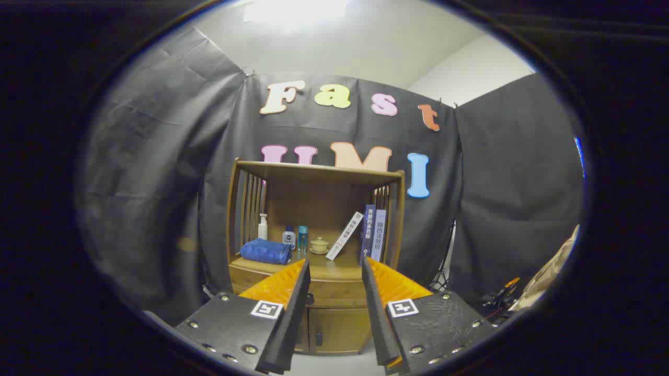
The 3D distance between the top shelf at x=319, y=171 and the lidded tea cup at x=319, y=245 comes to 0.375 m.
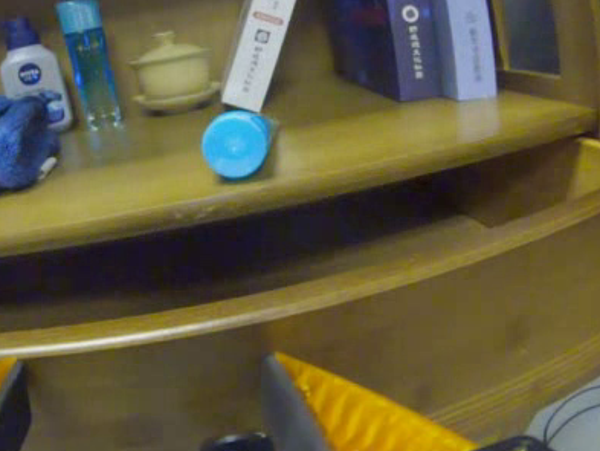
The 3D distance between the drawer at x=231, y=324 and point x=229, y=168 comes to 0.108 m.
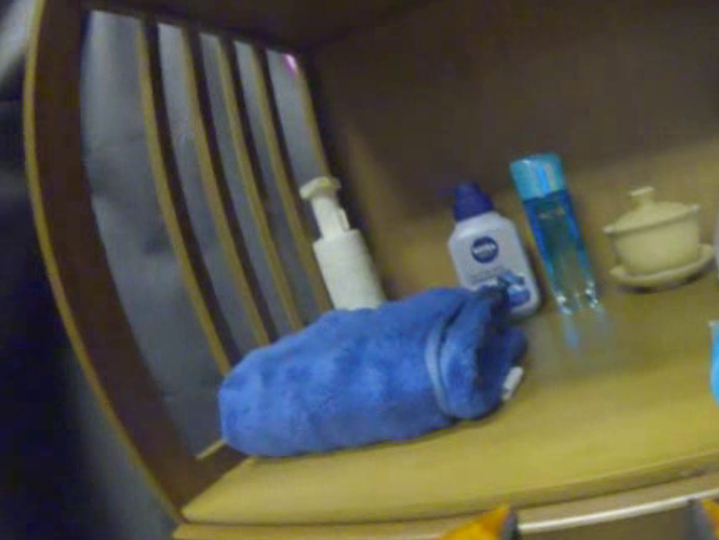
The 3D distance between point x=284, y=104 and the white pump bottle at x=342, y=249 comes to 0.204 m.
